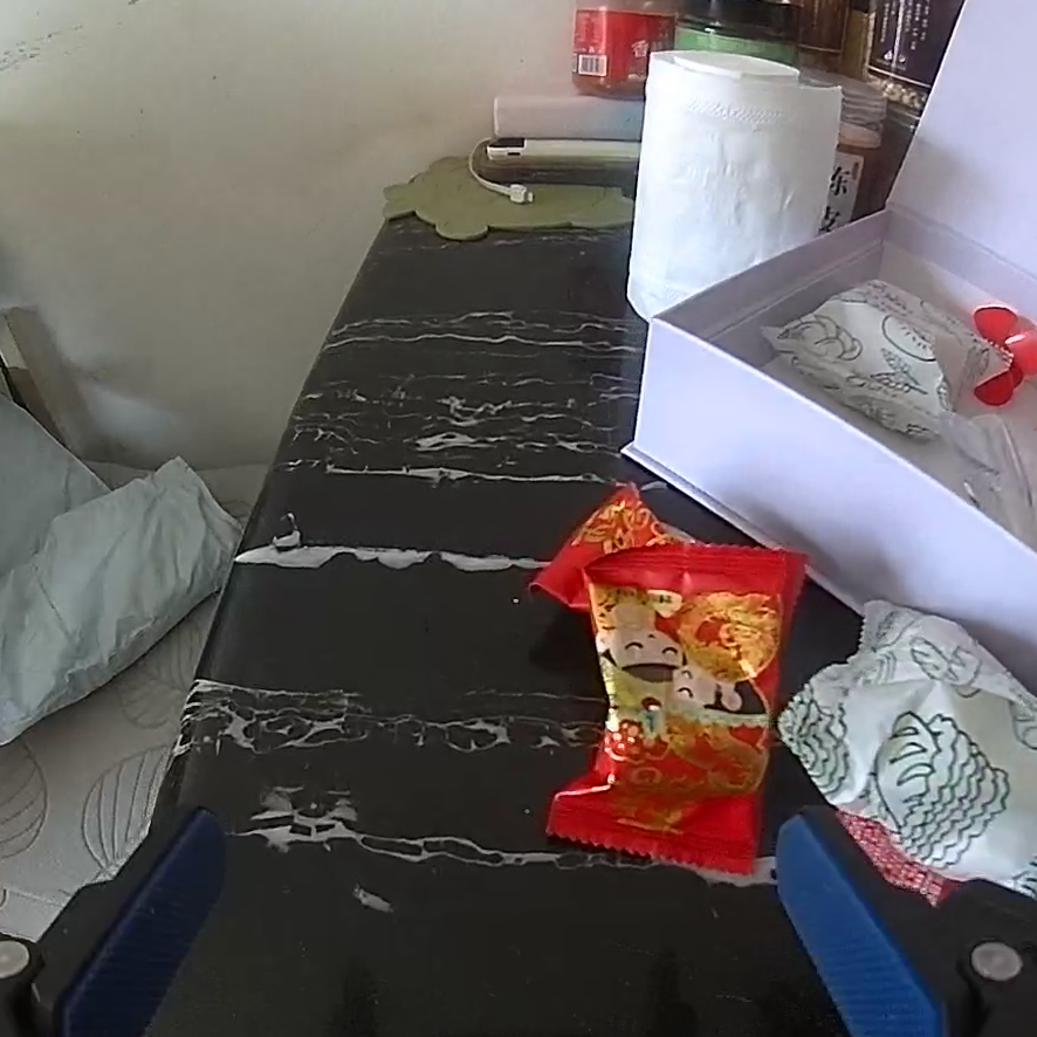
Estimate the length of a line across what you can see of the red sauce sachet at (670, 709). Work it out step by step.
Actual size ≈ 8.0 cm
Endpoints: (646, 854), (698, 544)
Size in the image = √((698 − 646)² + (854 − 544)²) = 314 px
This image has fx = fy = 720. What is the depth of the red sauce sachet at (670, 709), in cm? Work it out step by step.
Distance = focal length × actual size / size in the image = 720 × 8.0 / 314 = 18.3 cm
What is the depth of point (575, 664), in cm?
20.7
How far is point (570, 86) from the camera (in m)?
0.402
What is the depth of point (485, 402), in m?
0.283
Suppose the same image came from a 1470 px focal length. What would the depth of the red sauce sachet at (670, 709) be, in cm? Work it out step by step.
Distance = focal length × actual size / size in the image = 1470 × 8.0 / 314 = 37.5 cm
